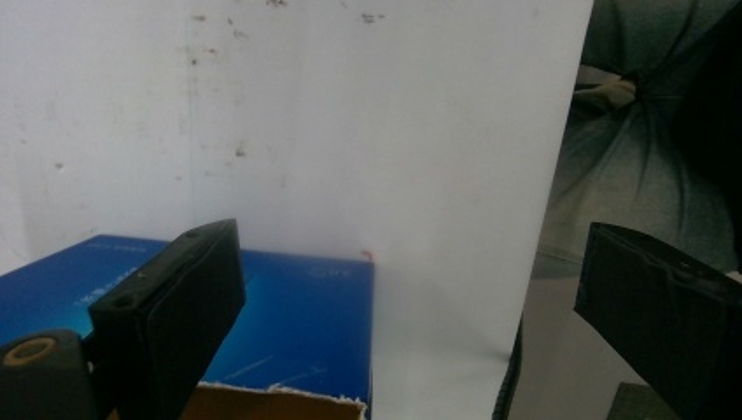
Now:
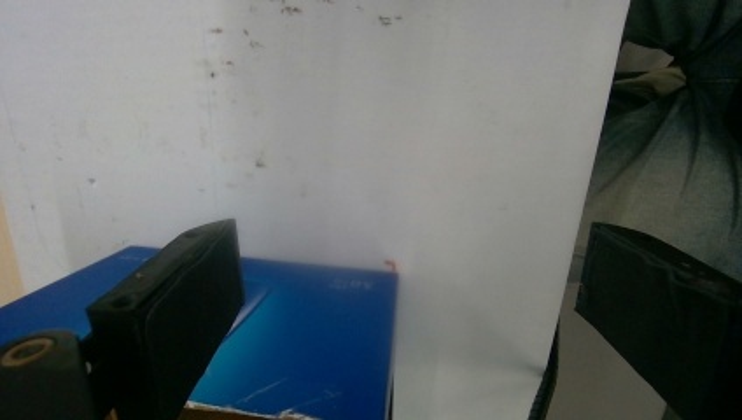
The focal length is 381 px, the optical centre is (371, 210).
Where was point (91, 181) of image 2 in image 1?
[58, 166]
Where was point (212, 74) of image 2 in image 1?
[194, 61]
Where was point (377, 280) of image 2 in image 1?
[354, 269]
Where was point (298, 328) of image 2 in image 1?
[277, 313]
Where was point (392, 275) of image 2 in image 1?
[369, 265]
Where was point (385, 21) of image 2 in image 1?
[368, 19]
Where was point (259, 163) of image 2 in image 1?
[239, 152]
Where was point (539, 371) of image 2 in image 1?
[506, 358]
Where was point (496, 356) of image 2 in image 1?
[466, 347]
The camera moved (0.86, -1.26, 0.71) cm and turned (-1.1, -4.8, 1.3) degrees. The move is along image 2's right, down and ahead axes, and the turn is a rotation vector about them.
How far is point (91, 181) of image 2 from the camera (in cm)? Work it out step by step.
Match in image 1: (58, 166)
Lens distortion: small
Without the rotation = (58, 166) rotated by (1.1, 4.8, -1.3) degrees = (107, 168)
Shift in x = 107 - 91 = 16 px
Pixels from centre = 107 - 371 = -264 px
Depth = (focal length × move right - pixels from centre × move ahead) / shift = (381 × 0.86 - (-264) × 0.71) / 16 = (327.66 - (-187.44)) / 16 = 515.1 / 16 = 32.2 cm
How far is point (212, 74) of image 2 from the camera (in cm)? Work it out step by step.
Match in image 1: (194, 61)
Lens distortion: small
Without the rotation = (194, 61) rotated by (1.1, 4.8, -1.3) degrees = (227, 61)
Shift in x = 227 - 212 = 15 px
Pixels from centre = 227 - 371 = -144 px
Depth = (focal length × move right - pixels from centre × move ahead) / shift = (381 × 0.86 - (-144) × 0.71) / 15 = (327.66 - (-102.24)) / 15 = 429.9 / 15 = 28.7 cm
